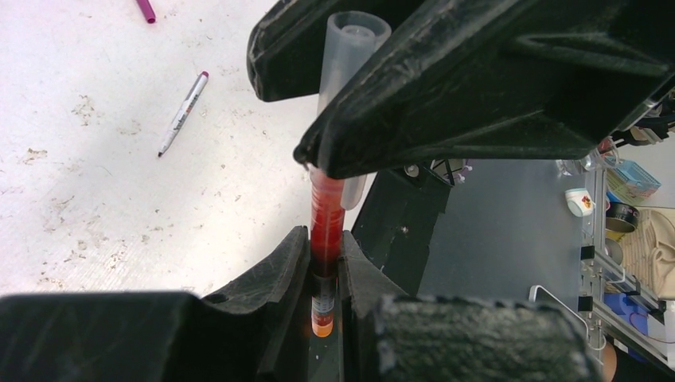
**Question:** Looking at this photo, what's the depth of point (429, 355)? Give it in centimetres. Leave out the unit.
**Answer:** 3.1

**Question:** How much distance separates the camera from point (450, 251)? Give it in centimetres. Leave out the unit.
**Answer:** 57.0

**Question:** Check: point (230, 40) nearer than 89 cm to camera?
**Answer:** Yes.

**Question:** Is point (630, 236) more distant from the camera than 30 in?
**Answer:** Yes.

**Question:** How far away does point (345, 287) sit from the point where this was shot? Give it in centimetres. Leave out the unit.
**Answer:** 8.4

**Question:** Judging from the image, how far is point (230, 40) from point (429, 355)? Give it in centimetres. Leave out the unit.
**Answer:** 54.4

